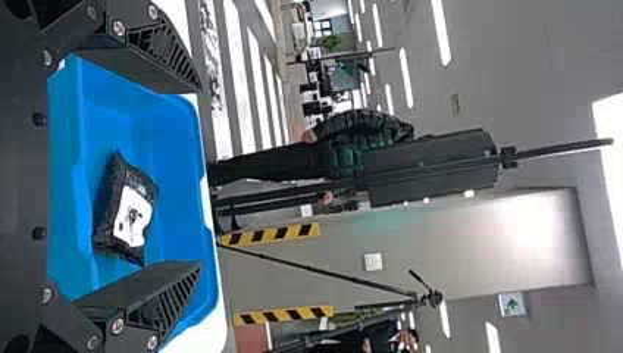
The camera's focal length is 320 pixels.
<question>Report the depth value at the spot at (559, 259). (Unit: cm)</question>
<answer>Looks like 231.4 centimetres.</answer>
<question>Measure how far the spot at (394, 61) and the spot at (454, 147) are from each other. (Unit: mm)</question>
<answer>Around 6113 millimetres.</answer>
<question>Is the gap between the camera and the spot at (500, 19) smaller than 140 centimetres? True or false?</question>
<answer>false</answer>
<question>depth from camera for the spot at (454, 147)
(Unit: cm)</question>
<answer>175.9 centimetres, roughly.</answer>
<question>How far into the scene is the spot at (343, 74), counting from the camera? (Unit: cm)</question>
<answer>It's roughly 765.2 centimetres from the lens.</answer>
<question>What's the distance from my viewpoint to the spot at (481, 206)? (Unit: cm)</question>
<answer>I'd estimate 238.5 centimetres.</answer>
